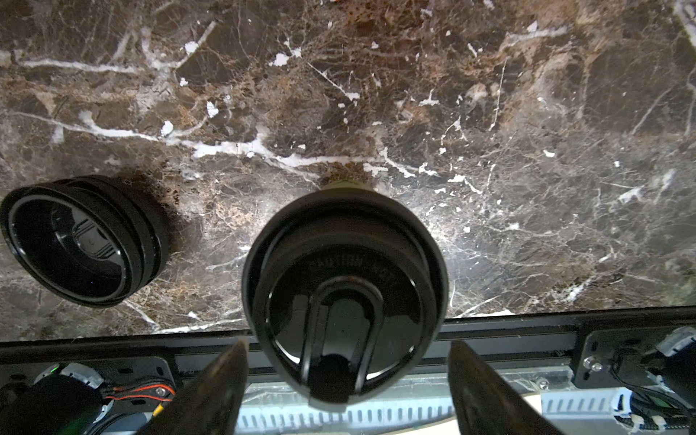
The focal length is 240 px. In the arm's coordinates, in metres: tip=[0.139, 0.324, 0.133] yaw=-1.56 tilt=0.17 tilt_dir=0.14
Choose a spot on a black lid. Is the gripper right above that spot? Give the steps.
Black lid: pixel (344, 280)
Spot straight below the gripper: (348, 351)
Offset right in the picture: about -0.002 m
Offset up in the picture: about 0.030 m
Picture right, in the arm's axes = (cos(yaw), sin(yaw)) = (cos(-1.56), sin(-1.56)) = (0.011, -1.000)
Picture up, in the arm's axes = (-sin(yaw), cos(yaw)) = (1.000, 0.011)
Move = offset right * picture right + offset up * picture up = -0.002 * (0.011, -1.000) + 0.030 * (1.000, 0.011) = (0.030, 0.002) m
Target = tip + move = (0.139, 0.324) + (0.030, 0.002) = (0.169, 0.326) m
Length of the move = sqrt(0.030^2 + 0.002^2) = 0.030 m
Lined up (within 0.02 m)? 0.030 >= 0.02, so no
